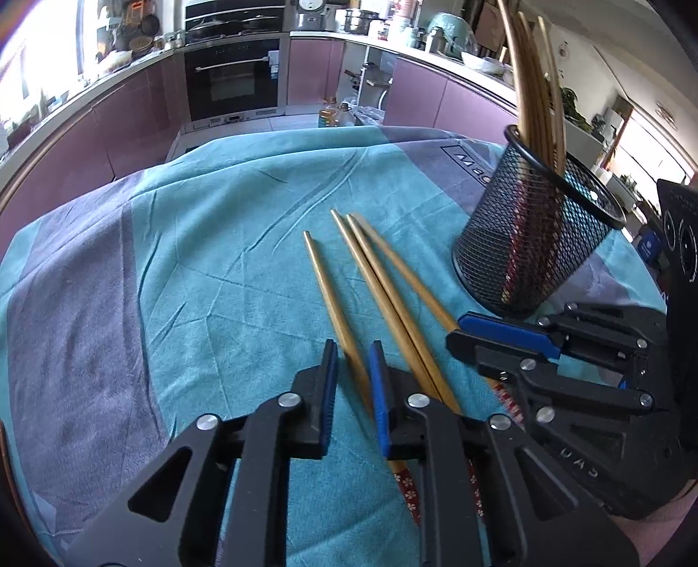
<question>Give the pixel coordinates of the teal cloth.</question>
<answer>(218, 271)</answer>
<question>Where along the depth axis is the oven, counting from the camera in cm? Roughly is fine.</question>
<answer>~154 cm.</answer>
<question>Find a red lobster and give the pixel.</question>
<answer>Not in frame.</answer>
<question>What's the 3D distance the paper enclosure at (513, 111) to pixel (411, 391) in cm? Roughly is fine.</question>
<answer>Paper enclosure not visible.</answer>
<question>Is pixel (135, 377) at less than 7 cm from the camera? Write 1 for yes and 0 for no.</question>
<answer>0</answer>
